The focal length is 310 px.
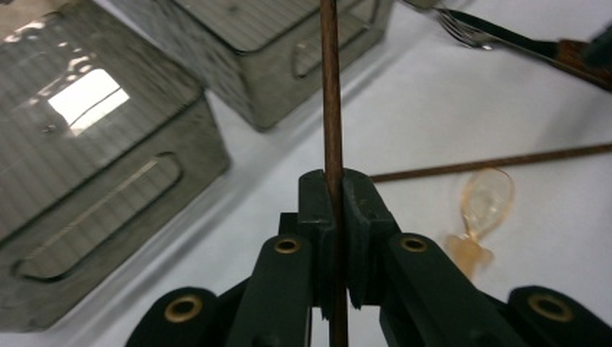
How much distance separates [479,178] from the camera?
21.5 centimetres

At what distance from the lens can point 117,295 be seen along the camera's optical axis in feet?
0.603

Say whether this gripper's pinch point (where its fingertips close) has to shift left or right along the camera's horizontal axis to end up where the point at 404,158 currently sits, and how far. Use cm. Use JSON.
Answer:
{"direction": "right", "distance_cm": 6.1}

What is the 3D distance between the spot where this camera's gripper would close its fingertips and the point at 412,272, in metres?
0.055

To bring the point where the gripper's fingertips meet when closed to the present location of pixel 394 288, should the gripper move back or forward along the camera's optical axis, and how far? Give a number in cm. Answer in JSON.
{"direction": "back", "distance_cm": 4.6}

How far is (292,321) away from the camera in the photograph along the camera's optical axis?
0.050 meters

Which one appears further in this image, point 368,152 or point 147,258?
point 368,152

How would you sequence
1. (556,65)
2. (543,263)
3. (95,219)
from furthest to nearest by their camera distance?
(556,65)
(543,263)
(95,219)

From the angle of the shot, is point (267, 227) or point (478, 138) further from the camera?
point (478, 138)

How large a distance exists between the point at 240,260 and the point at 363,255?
0.133 m

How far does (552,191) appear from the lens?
209 mm

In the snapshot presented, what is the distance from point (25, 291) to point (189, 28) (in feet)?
0.537

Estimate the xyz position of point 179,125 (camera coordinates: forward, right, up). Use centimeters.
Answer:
(15.5, -6.3, 2.4)

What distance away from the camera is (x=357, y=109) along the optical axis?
244mm

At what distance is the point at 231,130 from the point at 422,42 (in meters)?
0.184

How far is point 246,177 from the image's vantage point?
21.9 centimetres

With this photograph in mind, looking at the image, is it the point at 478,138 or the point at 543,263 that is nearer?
the point at 543,263

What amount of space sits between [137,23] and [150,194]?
0.660 ft

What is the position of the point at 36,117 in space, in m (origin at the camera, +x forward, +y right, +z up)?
(0.242, -0.210, 0.044)

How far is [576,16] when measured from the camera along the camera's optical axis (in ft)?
0.938

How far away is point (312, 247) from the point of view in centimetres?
7.6

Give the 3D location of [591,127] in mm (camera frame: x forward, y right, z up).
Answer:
(232, 212, 34)

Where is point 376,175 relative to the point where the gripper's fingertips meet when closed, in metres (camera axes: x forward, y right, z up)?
(0.102, 0.039, 0.006)

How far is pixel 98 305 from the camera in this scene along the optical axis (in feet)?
0.594

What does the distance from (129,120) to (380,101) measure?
195mm

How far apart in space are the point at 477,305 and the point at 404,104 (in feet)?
0.698

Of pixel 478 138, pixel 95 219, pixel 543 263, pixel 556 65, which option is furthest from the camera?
pixel 556 65
